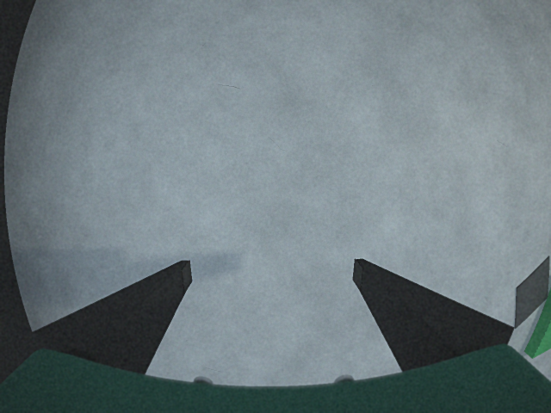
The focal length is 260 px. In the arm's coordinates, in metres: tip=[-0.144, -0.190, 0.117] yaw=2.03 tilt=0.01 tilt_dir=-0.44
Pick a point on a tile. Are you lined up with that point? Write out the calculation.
Tile: at (532, 292)
Spot straight below the gripper: (272, 242)
Gap right in the picture ≈ 0.383 m
Gap up in the picture ≈ -0.098 m
Picture right, in the arm's axes = (cos(yaw), sin(yaw)) = (cos(2.03), sin(2.03)) = (-0.443, 0.896)
Picture up, in the arm's axes = (-sin(yaw), cos(yaw)) = (-0.896, -0.443)
Move = gap right × picture right + gap up × picture up = 0.383 × (-0.443, 0.896) + (-0.098) × (-0.896, -0.443) = (-0.082, 0.387) m
Target = tip + move = (-0.144, -0.190) + (-0.082, 0.387) = (-0.226, 0.197) m
Length of the move = √((-0.082)² + 0.387²) = 0.396 m
Lined up (within 0.02 m)? 0.396 ≥ 0.02, so no
